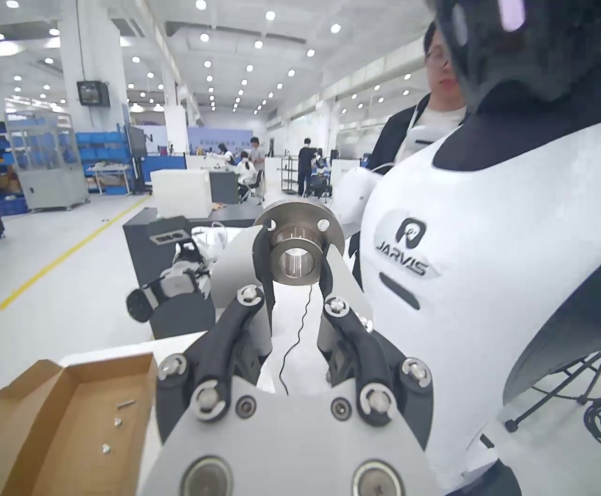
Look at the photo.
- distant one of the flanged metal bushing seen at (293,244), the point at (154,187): the point at (154,187)
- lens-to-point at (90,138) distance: 456 centimetres
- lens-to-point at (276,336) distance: 170 centimetres
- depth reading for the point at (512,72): 19 centimetres
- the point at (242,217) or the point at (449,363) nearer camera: the point at (449,363)
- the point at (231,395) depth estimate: 6 centimetres
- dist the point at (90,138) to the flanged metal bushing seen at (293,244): 668 centimetres
